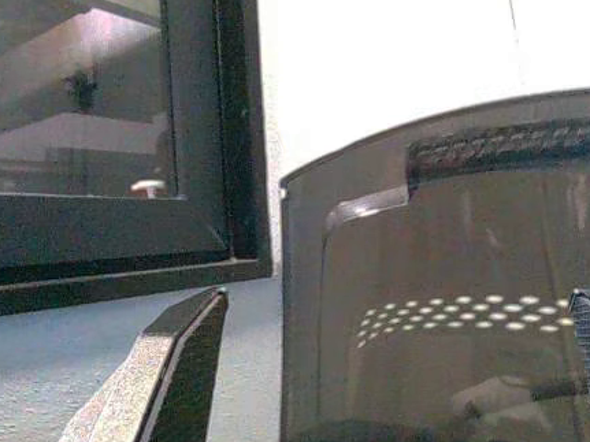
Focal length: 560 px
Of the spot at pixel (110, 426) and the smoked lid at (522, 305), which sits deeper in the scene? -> The smoked lid at (522, 305).
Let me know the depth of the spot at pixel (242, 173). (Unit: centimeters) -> 69.3 cm.
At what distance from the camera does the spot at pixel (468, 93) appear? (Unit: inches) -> 22.3 in.
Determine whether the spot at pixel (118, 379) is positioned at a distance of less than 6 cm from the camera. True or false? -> False.
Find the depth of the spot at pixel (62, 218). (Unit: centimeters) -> 53.7 cm.
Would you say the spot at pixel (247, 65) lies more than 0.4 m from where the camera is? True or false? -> True.
